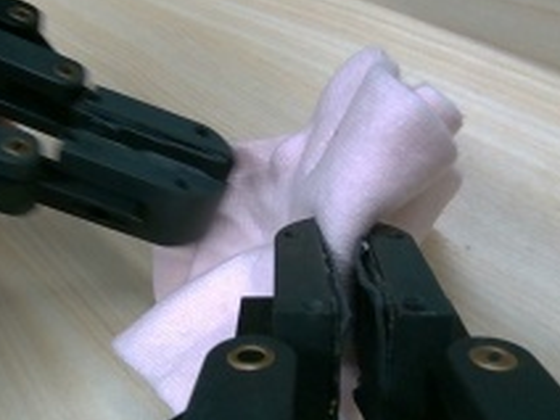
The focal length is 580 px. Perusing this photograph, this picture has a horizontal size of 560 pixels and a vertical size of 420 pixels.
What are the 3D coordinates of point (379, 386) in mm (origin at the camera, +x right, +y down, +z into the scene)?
(13, 23, 75)

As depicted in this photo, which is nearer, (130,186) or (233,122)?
(130,186)

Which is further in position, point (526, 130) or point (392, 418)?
point (526, 130)

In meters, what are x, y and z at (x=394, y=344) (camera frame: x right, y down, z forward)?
(0.014, 0.017, 0.071)

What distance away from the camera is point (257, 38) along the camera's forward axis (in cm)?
24.0

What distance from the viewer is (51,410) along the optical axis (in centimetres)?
18.2

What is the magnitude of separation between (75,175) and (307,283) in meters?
0.096

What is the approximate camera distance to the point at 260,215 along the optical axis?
0.549ft

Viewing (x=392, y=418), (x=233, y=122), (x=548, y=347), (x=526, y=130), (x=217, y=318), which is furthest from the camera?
(x=233, y=122)

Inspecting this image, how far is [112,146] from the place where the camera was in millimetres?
158

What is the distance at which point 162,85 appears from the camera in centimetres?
24.5

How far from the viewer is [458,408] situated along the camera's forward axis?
0.062 metres

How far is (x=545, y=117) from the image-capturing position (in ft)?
0.592

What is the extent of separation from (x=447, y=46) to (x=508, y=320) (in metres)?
0.103

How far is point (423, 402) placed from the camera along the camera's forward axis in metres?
0.073

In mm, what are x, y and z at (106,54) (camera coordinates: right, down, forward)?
(-79, -71, 267)

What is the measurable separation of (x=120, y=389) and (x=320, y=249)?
11.6 cm

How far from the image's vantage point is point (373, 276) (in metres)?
0.085

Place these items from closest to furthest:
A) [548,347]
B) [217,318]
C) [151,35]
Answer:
[217,318] → [548,347] → [151,35]

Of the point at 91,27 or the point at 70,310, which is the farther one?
the point at 91,27

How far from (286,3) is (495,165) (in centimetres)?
11.7

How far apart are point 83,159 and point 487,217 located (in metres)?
0.116

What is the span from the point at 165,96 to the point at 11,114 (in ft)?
0.277
